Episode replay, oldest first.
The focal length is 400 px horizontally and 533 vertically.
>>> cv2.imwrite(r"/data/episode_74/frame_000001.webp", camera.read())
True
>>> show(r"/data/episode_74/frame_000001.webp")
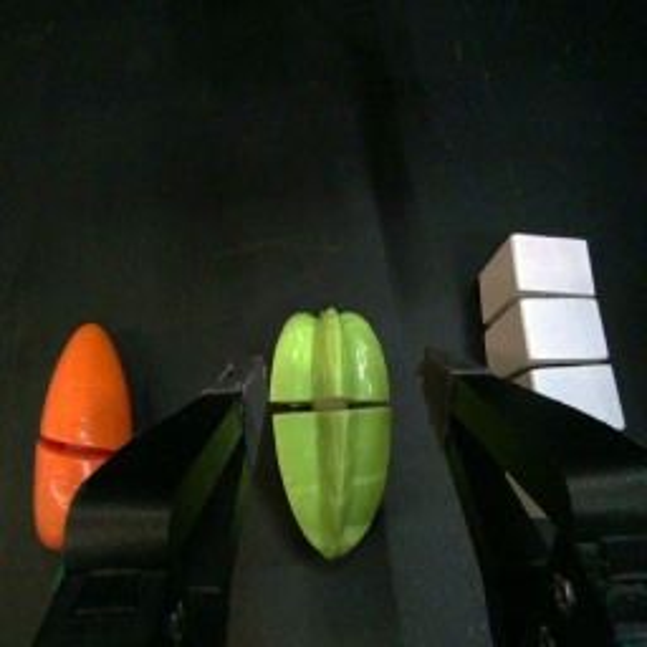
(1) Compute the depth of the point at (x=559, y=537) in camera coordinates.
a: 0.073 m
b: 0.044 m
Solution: a: 0.073 m
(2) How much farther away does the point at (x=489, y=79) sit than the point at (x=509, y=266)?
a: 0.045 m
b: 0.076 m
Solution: b: 0.076 m
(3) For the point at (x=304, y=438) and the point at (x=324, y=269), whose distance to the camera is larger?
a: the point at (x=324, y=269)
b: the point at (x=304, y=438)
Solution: a: the point at (x=324, y=269)
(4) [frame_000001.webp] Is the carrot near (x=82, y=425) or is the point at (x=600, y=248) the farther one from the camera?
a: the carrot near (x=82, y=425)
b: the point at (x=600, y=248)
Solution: b: the point at (x=600, y=248)
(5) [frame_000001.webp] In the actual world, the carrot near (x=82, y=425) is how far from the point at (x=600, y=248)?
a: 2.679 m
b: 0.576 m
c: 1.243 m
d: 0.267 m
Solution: d: 0.267 m
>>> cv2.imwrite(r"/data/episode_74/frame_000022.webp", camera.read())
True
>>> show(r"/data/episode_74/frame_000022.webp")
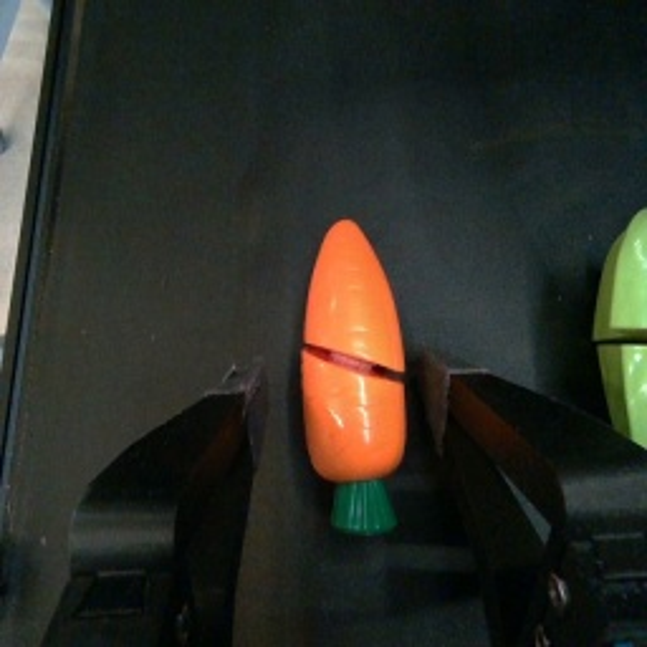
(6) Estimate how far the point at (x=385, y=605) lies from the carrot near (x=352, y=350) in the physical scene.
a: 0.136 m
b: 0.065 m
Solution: b: 0.065 m
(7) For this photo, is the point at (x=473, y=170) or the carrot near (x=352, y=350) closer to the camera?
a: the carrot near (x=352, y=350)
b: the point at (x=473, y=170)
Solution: a: the carrot near (x=352, y=350)
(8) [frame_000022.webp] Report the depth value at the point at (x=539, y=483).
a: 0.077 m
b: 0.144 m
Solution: a: 0.077 m
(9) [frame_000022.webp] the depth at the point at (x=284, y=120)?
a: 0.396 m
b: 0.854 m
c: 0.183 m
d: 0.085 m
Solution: c: 0.183 m
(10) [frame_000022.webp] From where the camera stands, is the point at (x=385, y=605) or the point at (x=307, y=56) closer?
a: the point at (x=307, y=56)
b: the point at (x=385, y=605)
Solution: b: the point at (x=385, y=605)
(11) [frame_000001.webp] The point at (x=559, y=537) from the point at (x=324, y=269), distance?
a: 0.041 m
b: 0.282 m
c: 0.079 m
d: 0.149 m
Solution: d: 0.149 m
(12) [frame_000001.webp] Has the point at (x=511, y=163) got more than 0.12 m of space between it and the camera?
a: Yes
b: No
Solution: a: Yes
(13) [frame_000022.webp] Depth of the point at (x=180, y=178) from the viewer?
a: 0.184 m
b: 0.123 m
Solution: a: 0.184 m
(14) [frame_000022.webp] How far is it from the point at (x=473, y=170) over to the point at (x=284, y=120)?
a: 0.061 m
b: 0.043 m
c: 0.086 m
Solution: c: 0.086 m
